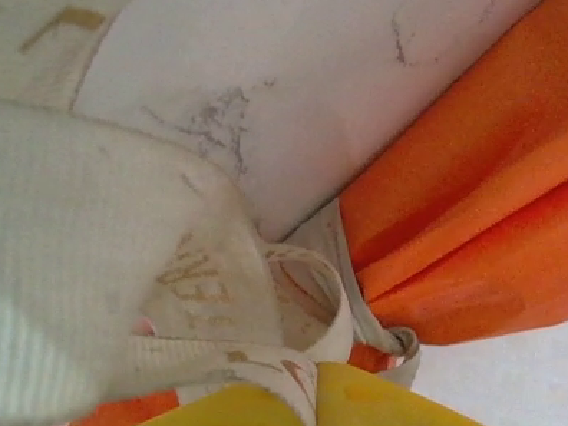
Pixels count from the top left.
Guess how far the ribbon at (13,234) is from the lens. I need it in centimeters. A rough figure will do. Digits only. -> 6
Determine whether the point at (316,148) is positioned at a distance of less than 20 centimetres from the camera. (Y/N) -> Y
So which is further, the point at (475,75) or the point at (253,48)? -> point at (475,75)
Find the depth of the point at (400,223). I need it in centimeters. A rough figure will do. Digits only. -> 13
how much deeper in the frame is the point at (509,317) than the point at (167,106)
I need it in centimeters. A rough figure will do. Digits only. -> 5
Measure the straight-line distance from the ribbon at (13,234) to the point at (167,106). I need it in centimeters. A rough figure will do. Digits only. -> 3
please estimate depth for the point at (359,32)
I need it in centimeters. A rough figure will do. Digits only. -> 9
